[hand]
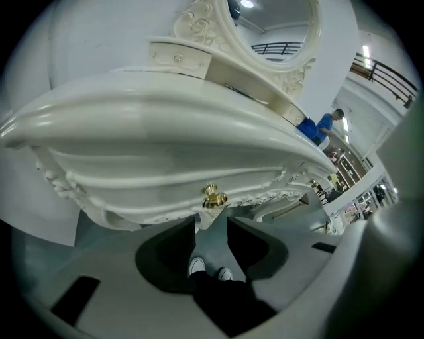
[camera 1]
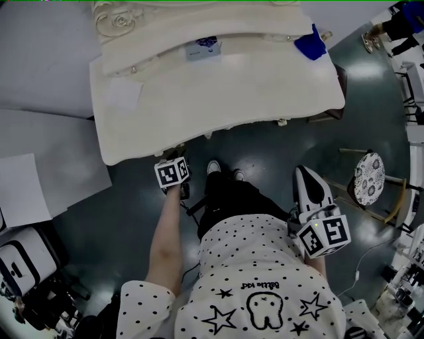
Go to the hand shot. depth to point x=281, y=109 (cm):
37.2
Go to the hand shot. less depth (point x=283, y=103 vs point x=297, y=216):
point x=283, y=103
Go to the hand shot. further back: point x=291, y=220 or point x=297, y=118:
point x=291, y=220
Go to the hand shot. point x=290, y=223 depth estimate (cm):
86.8
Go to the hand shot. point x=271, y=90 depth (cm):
29.9
